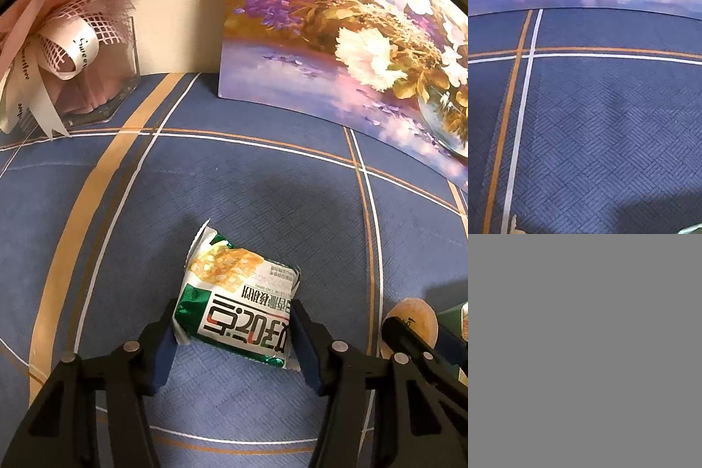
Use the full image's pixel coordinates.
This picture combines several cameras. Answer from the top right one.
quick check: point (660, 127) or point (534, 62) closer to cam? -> Point (660, 127).
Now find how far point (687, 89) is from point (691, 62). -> Around 0.033 metres.
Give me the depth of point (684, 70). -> Around 0.194 metres.
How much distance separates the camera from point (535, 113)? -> Around 0.165 metres.
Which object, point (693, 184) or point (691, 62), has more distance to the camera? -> Point (691, 62).
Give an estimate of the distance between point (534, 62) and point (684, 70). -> Around 0.109 metres.
